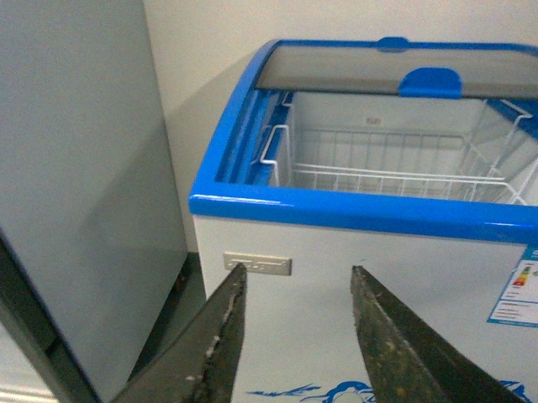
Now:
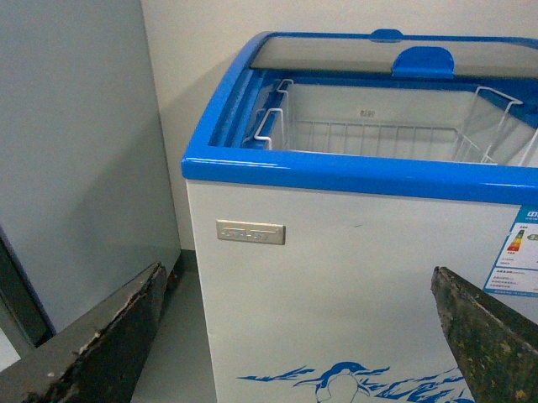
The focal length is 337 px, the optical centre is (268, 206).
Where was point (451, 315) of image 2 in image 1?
on the gripper
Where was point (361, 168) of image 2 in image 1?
[367, 207]
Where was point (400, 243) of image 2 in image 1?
[405, 277]
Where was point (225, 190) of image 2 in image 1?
[232, 224]
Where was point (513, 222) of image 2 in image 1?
[518, 260]
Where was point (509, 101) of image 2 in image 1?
[519, 114]
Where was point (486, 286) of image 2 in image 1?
[490, 317]
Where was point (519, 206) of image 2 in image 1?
[525, 245]
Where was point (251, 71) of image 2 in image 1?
[257, 92]
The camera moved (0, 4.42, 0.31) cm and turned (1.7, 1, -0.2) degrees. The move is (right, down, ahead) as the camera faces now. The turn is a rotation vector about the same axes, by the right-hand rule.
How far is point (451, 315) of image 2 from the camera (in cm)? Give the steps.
Match in image 1: it moves with the camera, so can't triangulate
Estimated depth ≈ 9.1 cm
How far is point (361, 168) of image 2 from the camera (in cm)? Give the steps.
Match in image 1: (367, 207)
Lens distortion: small
Without the rotation = (367, 207) rotated by (-1.7, -1, 0.2) degrees = (361, 217)
Shift in y = 217 - 168 = 49 px
Pixels from centre = 217 - 206 = 11 px
Depth = (focal length · move down - pixels from centre · move ahead) / shift = (337 · 4.42 - 11 · 0.31) / 49 = (1489.54 - 3.41) / 49 = 1486.13 / 49 = 30.3 cm
